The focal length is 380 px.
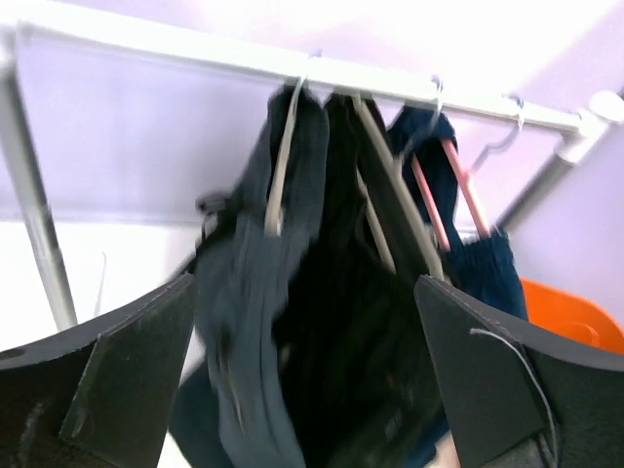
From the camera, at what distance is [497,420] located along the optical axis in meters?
0.09

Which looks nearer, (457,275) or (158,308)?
(158,308)

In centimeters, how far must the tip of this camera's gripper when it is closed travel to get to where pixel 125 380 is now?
7.5

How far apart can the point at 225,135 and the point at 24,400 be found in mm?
625

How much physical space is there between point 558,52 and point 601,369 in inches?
31.18

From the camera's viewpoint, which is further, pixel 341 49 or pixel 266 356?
pixel 341 49

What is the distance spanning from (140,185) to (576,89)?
0.85 m

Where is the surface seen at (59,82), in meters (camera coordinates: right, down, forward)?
(-0.349, -0.214, 0.518)

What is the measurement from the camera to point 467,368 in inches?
3.97

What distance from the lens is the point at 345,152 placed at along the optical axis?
0.42 meters

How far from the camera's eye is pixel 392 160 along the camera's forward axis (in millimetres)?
373

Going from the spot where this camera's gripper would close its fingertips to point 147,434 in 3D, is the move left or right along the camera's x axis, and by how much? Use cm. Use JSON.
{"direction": "left", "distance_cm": 4.3}

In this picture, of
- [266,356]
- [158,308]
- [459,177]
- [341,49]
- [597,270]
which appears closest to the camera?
[158,308]

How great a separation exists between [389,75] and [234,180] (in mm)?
497

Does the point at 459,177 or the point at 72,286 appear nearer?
the point at 459,177

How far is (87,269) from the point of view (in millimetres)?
630

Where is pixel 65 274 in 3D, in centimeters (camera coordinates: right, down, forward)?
(-26.2, 3.9, 39.8)

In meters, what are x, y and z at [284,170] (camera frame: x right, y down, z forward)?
(-0.028, -0.064, 0.360)

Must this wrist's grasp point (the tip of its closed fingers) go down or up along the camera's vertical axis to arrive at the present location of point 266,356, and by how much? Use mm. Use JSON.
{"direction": "down", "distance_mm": 64}

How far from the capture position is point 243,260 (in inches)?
11.71

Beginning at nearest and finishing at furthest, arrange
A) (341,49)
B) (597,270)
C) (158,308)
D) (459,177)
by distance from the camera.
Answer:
1. (158,308)
2. (459,177)
3. (341,49)
4. (597,270)

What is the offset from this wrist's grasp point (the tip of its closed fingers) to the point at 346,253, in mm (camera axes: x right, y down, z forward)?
(36, -2, 249)

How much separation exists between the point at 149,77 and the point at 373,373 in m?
0.49

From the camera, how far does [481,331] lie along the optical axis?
0.306 ft

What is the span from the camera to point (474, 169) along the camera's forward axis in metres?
0.79

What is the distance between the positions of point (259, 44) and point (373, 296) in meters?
0.40

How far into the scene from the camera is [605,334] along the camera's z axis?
69.1 centimetres
